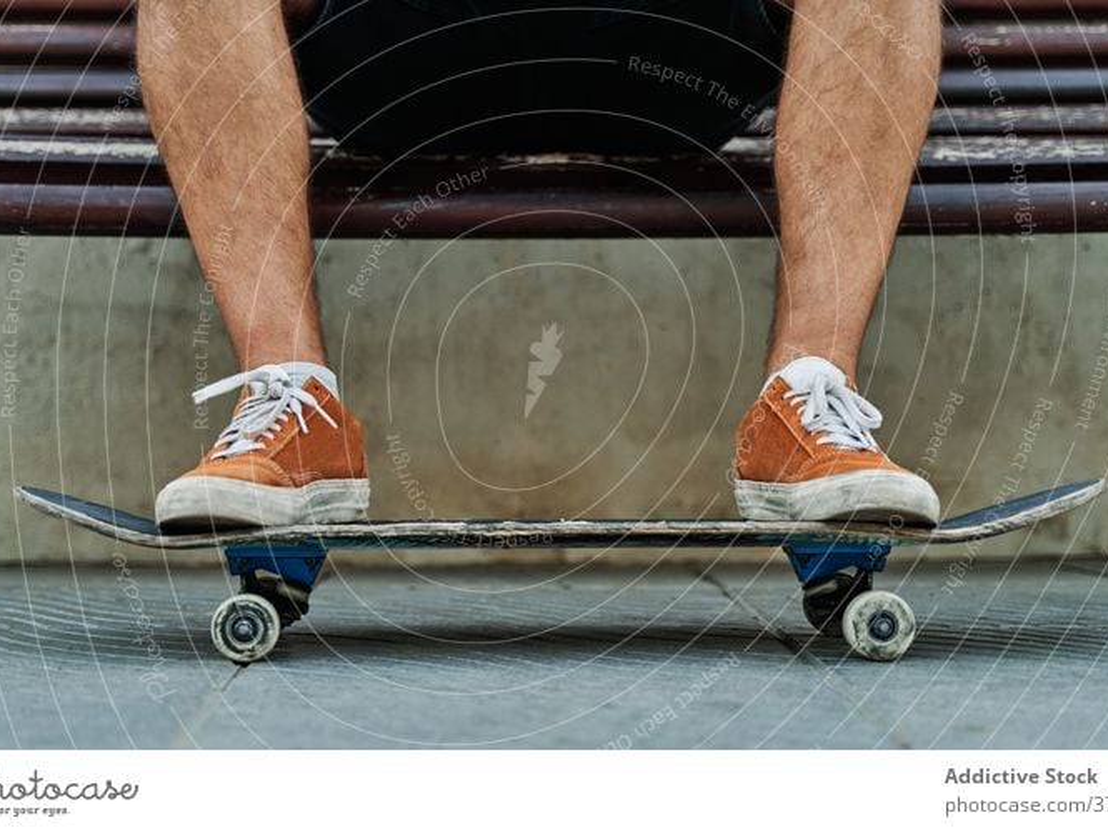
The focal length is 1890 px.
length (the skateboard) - 0.8 m
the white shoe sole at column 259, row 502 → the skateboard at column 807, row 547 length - 0.4 m
